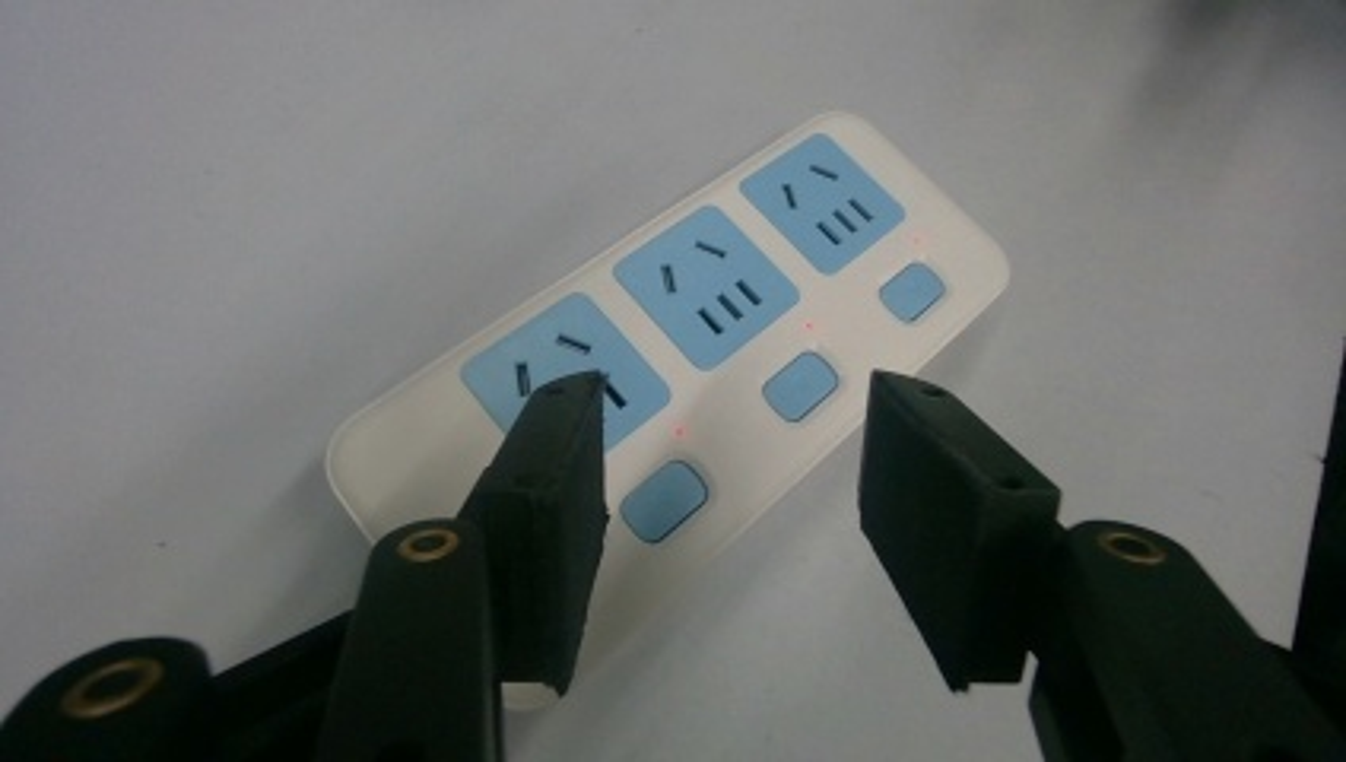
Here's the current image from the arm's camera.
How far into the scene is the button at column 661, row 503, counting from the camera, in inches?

Maybe 5.8 inches.

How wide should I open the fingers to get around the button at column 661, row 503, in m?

Around 0.011 meters, I'd say.

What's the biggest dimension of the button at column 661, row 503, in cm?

I make the button at column 661, row 503 about 1.8 centimeters.

